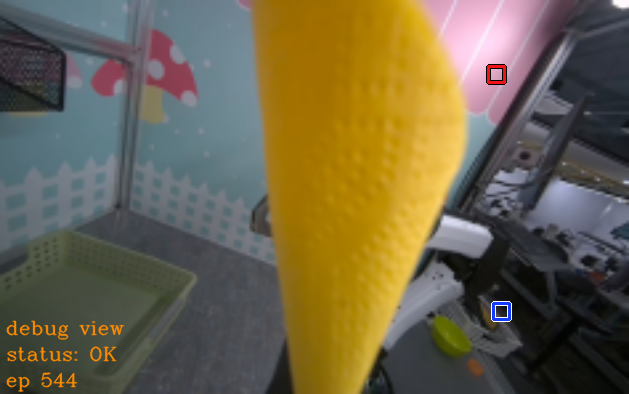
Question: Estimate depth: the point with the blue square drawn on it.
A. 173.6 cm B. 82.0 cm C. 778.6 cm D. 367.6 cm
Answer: B

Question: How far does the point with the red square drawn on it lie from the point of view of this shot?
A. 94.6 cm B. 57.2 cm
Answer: B

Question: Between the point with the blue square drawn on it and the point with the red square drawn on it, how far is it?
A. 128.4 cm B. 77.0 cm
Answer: B

